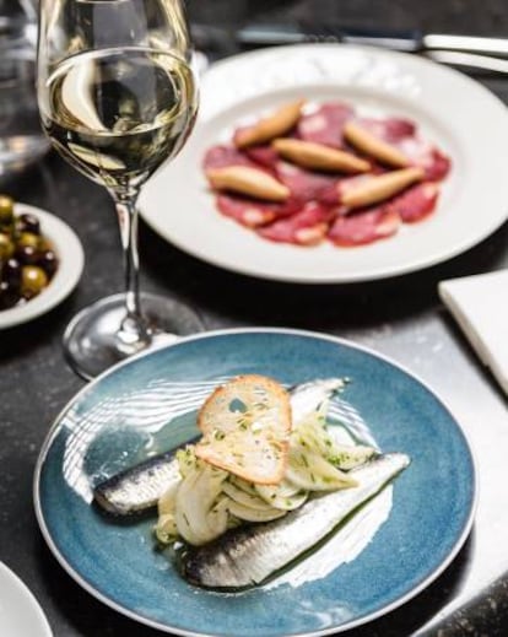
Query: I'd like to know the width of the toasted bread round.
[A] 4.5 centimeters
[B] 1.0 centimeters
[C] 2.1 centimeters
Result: A
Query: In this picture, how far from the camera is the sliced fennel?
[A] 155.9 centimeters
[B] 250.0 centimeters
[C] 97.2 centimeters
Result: C
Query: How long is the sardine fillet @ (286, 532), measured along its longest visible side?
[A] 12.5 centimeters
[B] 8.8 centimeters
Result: A
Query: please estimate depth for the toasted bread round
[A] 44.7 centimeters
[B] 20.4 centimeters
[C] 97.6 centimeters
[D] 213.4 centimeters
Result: C
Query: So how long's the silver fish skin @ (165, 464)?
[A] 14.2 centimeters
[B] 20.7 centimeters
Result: A
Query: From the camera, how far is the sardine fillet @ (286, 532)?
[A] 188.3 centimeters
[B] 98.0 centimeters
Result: B
